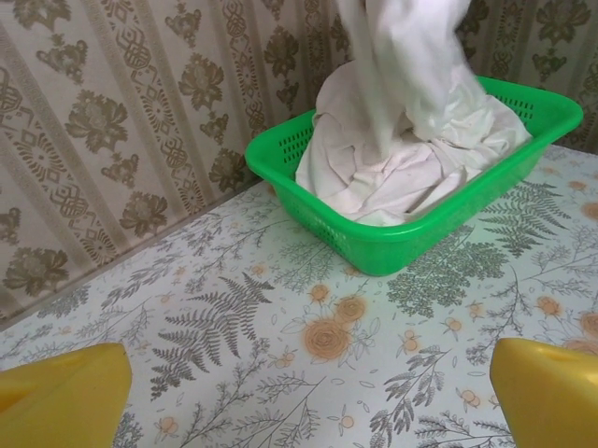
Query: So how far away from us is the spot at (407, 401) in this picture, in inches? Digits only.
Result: 11.5
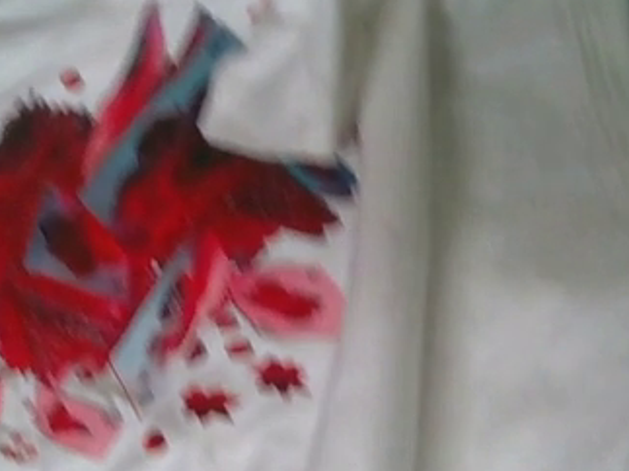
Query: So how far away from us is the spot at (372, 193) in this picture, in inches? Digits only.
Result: 11.0
